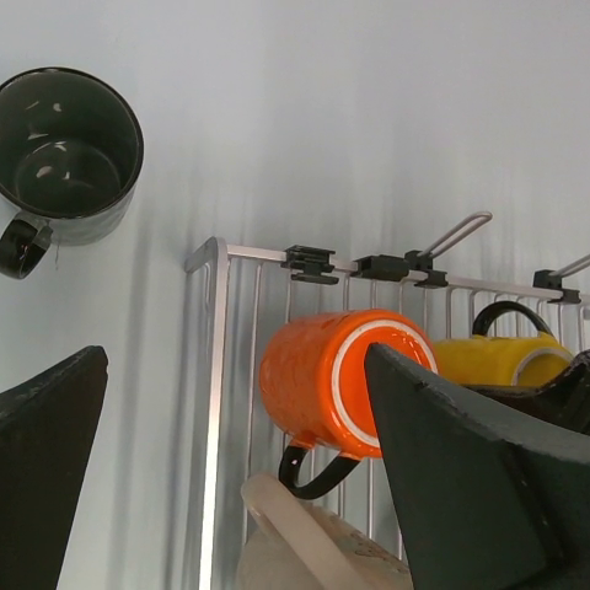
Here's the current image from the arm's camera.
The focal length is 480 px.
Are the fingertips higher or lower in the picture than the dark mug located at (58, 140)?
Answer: Lower
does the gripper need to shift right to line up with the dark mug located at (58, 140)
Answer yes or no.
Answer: No
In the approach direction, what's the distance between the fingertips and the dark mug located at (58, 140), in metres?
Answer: 0.223 m
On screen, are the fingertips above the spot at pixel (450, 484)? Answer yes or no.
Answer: Yes
